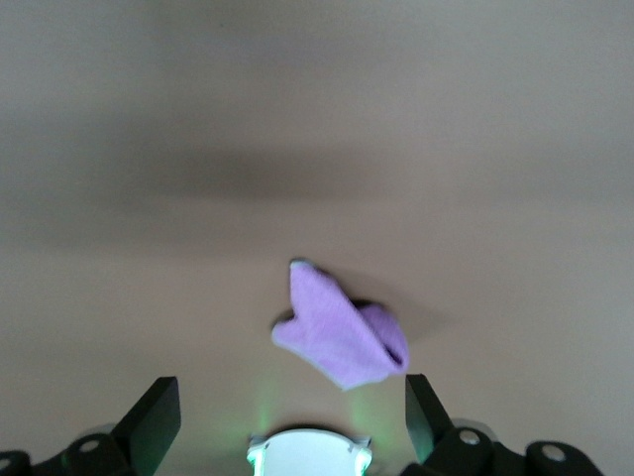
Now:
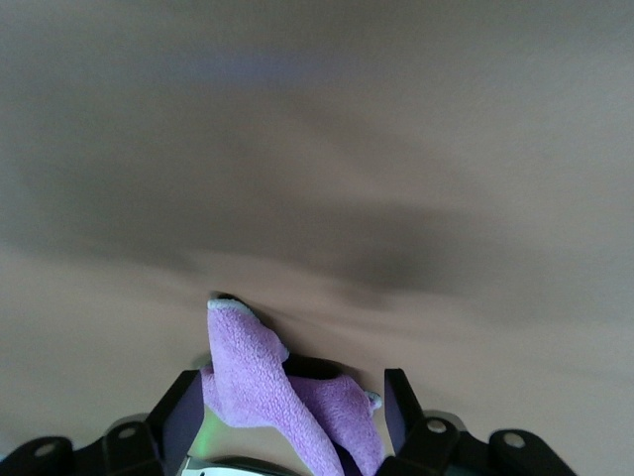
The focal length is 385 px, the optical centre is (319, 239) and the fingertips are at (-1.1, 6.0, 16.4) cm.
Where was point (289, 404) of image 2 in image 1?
[357, 324]
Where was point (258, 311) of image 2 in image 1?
[319, 268]
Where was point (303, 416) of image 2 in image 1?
[366, 331]
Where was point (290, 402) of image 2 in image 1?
[357, 322]
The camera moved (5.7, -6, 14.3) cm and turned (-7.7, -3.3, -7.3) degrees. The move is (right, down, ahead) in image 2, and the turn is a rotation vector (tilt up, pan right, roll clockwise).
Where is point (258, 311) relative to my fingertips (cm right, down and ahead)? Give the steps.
Same point in image 1: (319, 268)
Lens distortion: small
With the camera's turn undone = (319, 268) rotated by (7.7, 3.3, 7.3) degrees = (341, 217)
Shift in y = 217 - 311 = -94 px
Pixels from centre = 217 - 239 = -22 px
Depth = (focal length * move down - pixels from centre * move ahead) / shift = (385 * (-6) - (-22) * 14.3) / (-94) = (-2310 - (-314.6)) / (-94) = -1995.4 / (-94) = 21.2 cm
Right of the camera = (x - centre x) * depth / focal length = (258 - 319) * 21.2 / 385 = -3.4 cm
Down from the camera = (y - centre y) * depth / focal length = (311 - 239) * 21.2 / 385 = 4.0 cm
Offset = (right, down, depth) - fingertips = (-3.4, 4.0, 21.2) - (-1.1, 6.0, 16.4) = (-2.3, -2.0, 4.8) cm
Between the fingers? no
